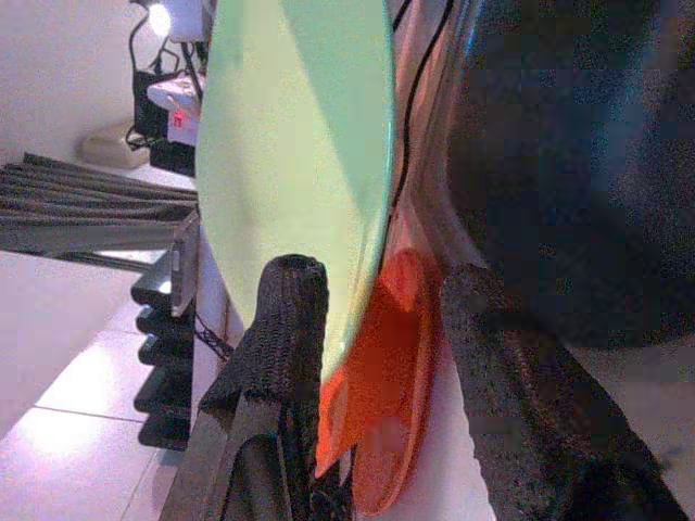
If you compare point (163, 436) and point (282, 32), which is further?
point (163, 436)

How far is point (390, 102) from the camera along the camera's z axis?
0.128 meters

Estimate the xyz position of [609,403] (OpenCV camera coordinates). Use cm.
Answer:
(3.7, 2.0, 6.2)

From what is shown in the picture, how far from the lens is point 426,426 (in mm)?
286

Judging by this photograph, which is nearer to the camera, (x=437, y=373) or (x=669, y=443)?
(x=669, y=443)

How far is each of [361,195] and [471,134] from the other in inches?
9.93

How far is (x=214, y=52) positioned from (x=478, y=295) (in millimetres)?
274

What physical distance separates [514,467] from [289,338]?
0.040 meters

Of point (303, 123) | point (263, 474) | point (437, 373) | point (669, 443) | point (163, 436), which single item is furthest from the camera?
point (163, 436)

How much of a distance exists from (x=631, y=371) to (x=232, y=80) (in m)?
0.266

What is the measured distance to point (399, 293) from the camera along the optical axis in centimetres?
37.2

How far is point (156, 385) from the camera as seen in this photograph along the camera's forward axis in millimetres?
769

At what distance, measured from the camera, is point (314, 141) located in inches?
8.20

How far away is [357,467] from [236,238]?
0.244 meters

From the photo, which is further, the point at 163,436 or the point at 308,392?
the point at 163,436

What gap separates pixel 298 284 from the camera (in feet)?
0.282

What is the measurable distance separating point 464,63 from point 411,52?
0.299 feet

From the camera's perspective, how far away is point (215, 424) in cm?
6.2

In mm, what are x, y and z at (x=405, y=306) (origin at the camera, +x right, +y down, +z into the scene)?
(46, 36, 363)

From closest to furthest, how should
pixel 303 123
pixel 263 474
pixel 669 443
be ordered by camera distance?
1. pixel 263 474
2. pixel 669 443
3. pixel 303 123

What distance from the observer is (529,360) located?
0.067 meters

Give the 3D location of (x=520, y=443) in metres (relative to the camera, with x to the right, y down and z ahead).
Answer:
(0.025, 0.026, 0.062)

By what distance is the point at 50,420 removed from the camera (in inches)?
34.38
